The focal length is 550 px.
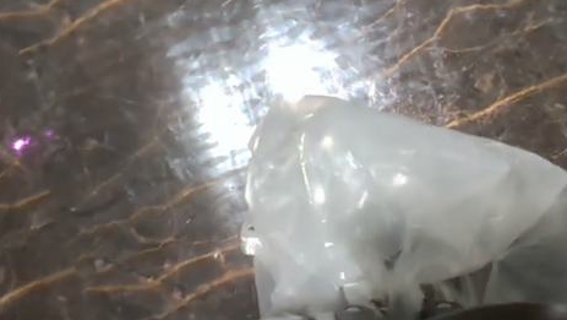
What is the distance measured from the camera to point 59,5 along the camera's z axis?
278 millimetres

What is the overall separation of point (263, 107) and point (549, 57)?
0.135 meters

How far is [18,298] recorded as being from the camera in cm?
28.0

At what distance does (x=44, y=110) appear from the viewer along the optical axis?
0.279 m

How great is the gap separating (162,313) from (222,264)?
3.9 cm

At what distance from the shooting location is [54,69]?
278 millimetres

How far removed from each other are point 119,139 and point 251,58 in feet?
0.252

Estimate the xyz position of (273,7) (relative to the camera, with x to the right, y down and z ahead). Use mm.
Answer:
(-5, -73, 270)

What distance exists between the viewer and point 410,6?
0.868 feet

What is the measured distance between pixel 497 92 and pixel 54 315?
24.3 centimetres

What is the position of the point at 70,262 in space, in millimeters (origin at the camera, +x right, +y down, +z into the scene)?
(-107, 52, 278)

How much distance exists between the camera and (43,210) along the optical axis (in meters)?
0.279

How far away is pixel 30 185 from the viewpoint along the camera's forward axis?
279 millimetres

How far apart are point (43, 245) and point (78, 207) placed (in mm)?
27

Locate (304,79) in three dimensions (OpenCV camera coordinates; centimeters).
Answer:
(1.0, -3.9, 26.9)

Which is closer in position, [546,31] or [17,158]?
[546,31]

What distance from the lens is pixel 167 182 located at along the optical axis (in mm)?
274

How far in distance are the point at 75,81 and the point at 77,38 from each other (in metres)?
0.021

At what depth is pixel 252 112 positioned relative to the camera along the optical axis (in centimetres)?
27.1
